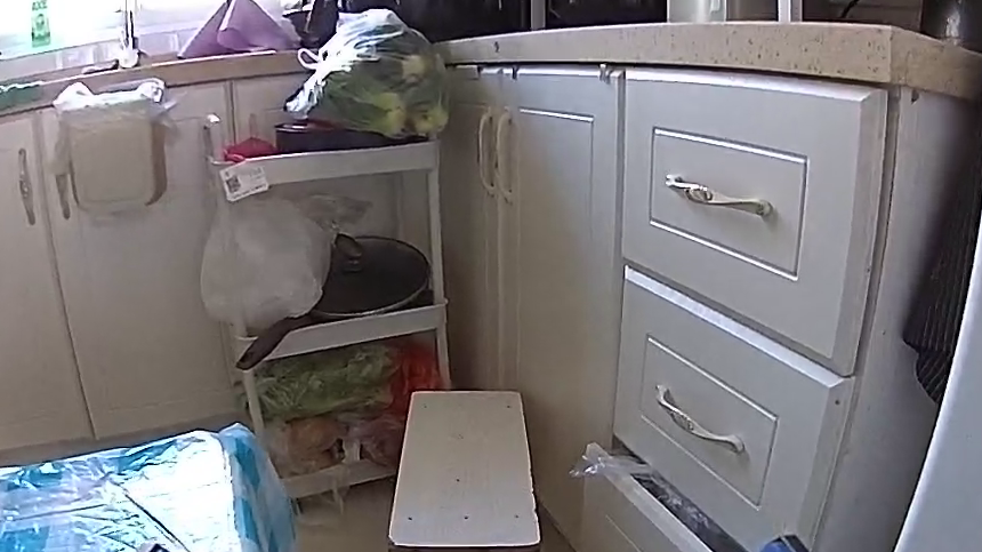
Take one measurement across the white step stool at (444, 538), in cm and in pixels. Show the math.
Real size ≈ 16.5 cm
Edge pixels: (388, 542), (539, 533)
Apparent size = sqrt((539 - 388)^2 + (542 - 533)^2) = 151 px
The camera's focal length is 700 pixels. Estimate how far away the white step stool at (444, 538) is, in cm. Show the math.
Depth = focal length * real size / apparent size = 700 * 16.5 / 151 = 76.5 cm
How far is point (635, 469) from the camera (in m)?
0.782
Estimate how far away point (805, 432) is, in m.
0.529
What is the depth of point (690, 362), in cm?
67.2
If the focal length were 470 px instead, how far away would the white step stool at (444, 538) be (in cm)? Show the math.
Depth = focal length * real size / apparent size = 470 * 16.5 / 151 = 51.4 cm
